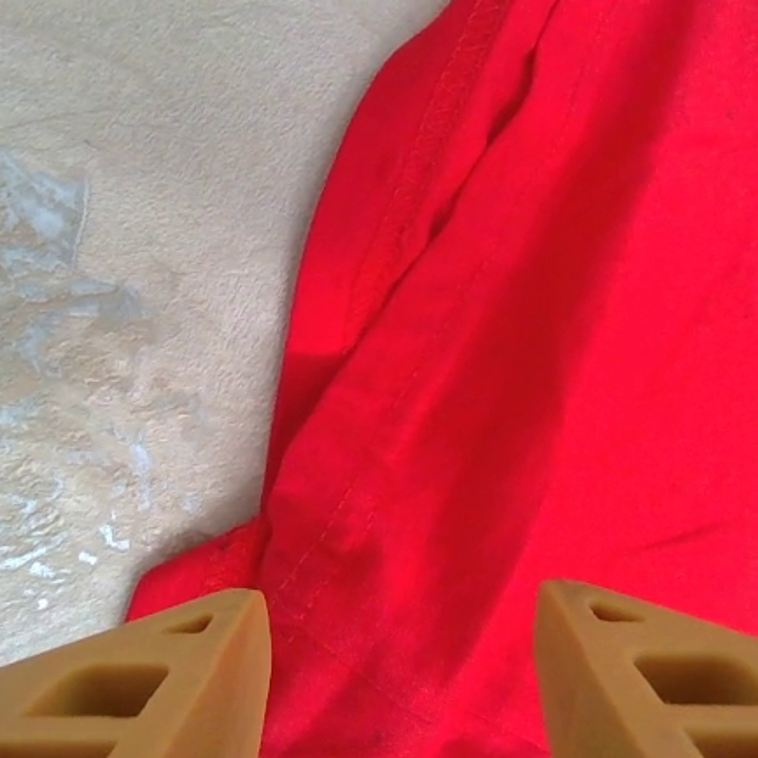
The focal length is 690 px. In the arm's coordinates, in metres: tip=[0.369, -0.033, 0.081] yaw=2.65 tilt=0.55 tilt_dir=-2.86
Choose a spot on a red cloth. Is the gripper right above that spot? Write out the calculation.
Red cloth: at (625, 333)
Where the gripper would land: (291, 509)
Error right in the picture: about 0.085 m
Error up in the picture: about 0.036 m
Picture right, in the arm's axes = (cos(yaw), sin(yaw)) = (cos(2.65), sin(2.65)) = (-0.882, 0.472)
Picture up, in the arm's axes = (-sin(yaw), cos(yaw)) = (-0.472, -0.882)
Move = error right * picture right + error up * picture up = 0.085 * (-0.882, 0.472) + 0.036 * (-0.472, -0.882) = (-0.092, 0.008) m
Target = tip + move = (0.369, -0.033) + (-0.092, 0.008) = (0.277, -0.025) m
Distance to move = sqrt((-0.092)^2 + 0.008^2) = 0.092 m
Lined up (within 0.02 m)? 0.092 >= 0.02, so no
